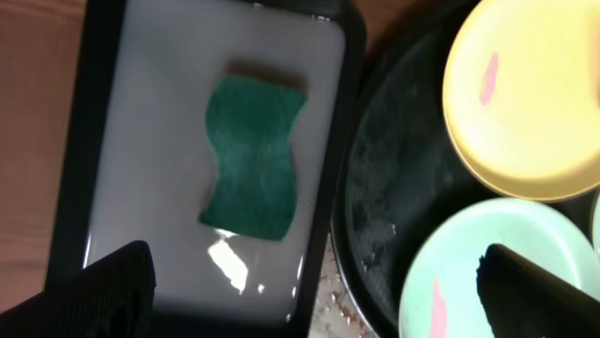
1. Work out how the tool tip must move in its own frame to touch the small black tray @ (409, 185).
7.7 centimeters to the right, 10.9 centimeters down and 19.3 centimeters forward
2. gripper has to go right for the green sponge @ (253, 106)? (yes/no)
no
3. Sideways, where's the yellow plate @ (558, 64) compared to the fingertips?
20.2 centimeters to the right
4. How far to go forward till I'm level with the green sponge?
~17.7 centimeters
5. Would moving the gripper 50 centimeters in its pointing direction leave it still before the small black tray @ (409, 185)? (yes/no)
no
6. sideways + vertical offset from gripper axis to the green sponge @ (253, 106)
4.5 centimeters to the left and 3.1 centimeters down
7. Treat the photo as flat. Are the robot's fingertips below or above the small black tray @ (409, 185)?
below
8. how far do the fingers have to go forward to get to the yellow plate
~23.6 centimeters
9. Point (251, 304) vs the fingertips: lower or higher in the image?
lower
